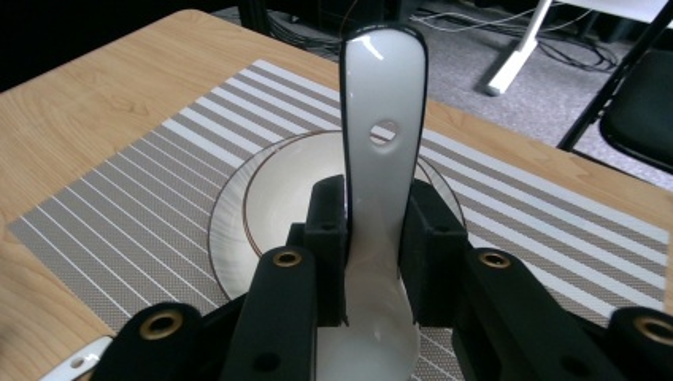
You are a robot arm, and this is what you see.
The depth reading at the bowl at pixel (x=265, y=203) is 211 mm.
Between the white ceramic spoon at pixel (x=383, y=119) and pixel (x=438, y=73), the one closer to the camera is the white ceramic spoon at pixel (x=383, y=119).
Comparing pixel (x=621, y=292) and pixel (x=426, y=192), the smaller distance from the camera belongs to pixel (x=426, y=192).
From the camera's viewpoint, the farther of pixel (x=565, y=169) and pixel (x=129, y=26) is pixel (x=129, y=26).
